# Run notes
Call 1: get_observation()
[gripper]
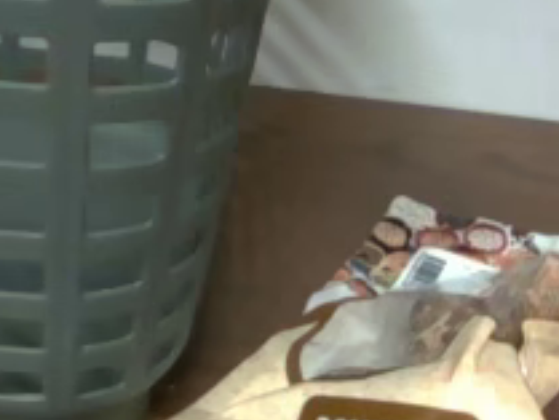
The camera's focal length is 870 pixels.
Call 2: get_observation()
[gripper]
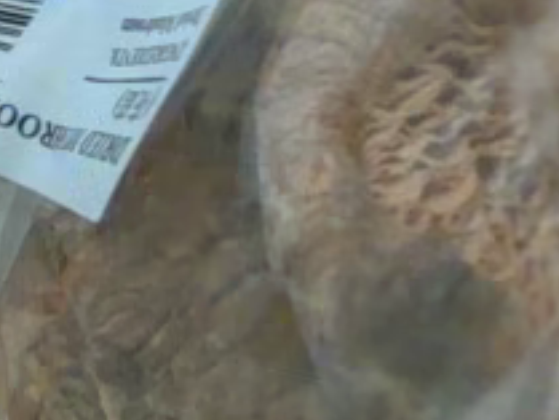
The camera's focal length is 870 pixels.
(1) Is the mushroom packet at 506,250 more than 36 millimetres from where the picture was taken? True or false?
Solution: True.
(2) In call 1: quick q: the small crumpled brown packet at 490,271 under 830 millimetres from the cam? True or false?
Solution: True.
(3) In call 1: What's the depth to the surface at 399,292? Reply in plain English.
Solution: Along the camera's viewing axis, the surface at 399,292 is 403 millimetres out.
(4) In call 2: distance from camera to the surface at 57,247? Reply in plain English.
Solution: The camera sees the surface at 57,247 at a depth of 89 millimetres.
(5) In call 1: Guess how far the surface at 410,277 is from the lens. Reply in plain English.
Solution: The surface at 410,277 lies at roughly 429 millimetres from the camera.
